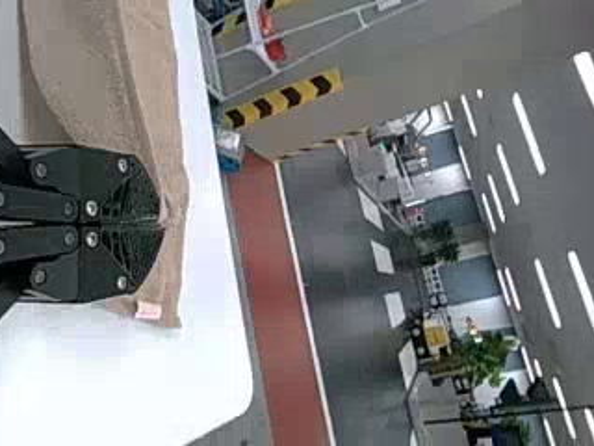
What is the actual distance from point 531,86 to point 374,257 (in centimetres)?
332.9

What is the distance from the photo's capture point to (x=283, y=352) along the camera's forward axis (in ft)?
8.260

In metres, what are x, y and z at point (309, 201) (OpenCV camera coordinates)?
(0.119, -0.212, 4.010)

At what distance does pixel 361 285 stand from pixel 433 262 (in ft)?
29.291

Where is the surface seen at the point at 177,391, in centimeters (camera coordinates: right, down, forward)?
(-11.9, 16.7, 40.0)

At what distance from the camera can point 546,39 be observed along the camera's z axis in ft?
7.457

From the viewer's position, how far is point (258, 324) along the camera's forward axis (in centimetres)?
233.2

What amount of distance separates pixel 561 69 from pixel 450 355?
5.833 metres

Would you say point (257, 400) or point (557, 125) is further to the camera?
point (557, 125)

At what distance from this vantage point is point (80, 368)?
314 millimetres

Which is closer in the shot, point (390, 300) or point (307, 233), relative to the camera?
point (307, 233)

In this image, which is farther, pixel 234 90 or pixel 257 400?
pixel 234 90

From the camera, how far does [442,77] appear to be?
7.987 feet

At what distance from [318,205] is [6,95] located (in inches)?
158.38

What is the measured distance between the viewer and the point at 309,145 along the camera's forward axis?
3041mm

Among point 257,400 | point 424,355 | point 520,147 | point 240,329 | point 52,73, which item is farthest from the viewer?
point 424,355

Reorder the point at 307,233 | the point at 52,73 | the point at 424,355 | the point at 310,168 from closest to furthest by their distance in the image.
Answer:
1. the point at 52,73
2. the point at 307,233
3. the point at 310,168
4. the point at 424,355

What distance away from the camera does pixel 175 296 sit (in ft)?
1.335

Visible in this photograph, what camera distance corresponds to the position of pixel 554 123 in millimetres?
4801

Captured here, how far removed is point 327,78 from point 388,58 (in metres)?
0.348

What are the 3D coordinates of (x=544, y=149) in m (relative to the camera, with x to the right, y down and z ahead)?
(3.366, -0.997, 5.428)

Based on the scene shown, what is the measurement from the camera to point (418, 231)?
13669 millimetres

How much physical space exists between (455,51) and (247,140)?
1.395 m
